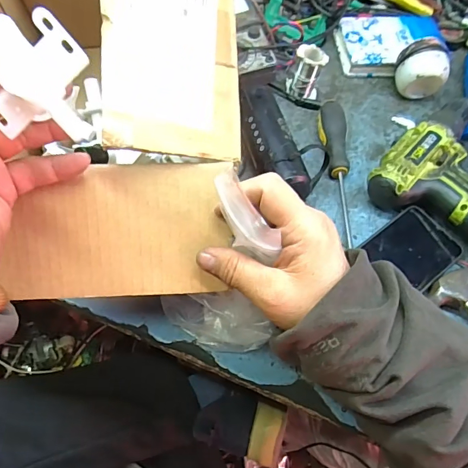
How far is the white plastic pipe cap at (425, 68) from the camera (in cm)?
53.3
